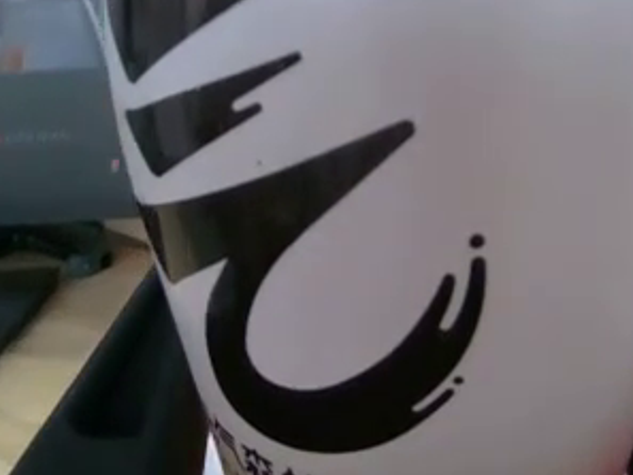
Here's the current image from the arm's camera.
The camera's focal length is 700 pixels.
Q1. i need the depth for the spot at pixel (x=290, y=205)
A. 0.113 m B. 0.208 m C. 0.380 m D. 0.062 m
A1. D.

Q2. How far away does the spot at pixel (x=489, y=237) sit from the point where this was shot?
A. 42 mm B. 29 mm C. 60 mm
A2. C.

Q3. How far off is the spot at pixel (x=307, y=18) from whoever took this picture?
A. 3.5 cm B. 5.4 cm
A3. B.

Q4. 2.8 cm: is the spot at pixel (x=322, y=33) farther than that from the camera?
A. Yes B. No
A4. A.

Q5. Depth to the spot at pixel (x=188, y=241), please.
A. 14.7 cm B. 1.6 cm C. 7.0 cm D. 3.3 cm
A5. C.

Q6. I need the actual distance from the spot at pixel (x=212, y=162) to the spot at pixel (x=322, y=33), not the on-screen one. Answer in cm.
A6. 1.6 cm.

